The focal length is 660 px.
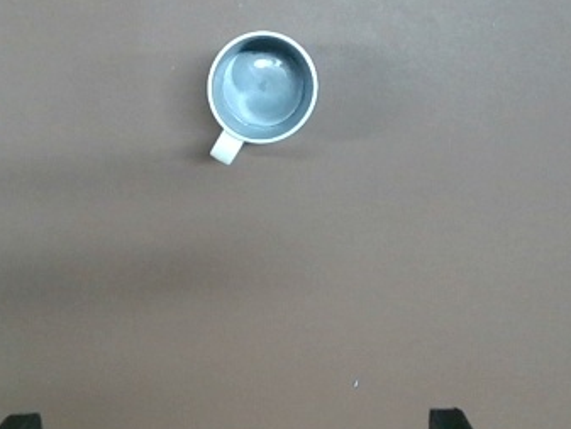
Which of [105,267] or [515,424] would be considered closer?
[105,267]

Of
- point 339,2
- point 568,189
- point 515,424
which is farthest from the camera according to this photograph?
point 515,424

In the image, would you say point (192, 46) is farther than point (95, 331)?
No

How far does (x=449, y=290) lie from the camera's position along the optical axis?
63.1 cm

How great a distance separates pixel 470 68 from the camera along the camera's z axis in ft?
1.924

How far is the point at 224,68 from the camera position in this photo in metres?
0.553

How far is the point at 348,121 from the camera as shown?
0.596 metres

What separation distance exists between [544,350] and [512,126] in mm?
222

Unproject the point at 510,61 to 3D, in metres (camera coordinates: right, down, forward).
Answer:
(0.203, -0.138, 0.586)

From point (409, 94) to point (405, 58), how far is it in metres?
0.032

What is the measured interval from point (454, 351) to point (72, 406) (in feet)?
1.241

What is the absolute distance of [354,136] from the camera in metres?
0.598

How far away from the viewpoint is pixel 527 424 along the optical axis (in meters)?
0.662

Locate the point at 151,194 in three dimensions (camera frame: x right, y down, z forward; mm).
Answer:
(-124, -19, 607)

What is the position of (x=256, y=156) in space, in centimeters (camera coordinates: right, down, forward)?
(-2.7, -5.4, 60.1)

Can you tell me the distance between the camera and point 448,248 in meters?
0.622

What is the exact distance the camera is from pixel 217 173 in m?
0.604

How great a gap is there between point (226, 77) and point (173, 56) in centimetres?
5.7

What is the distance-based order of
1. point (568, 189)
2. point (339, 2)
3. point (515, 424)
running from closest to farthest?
point (339, 2) < point (568, 189) < point (515, 424)

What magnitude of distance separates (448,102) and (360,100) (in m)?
0.080

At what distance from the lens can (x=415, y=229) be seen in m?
0.618

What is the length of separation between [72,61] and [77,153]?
8.3cm

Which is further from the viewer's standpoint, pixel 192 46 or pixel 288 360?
pixel 288 360
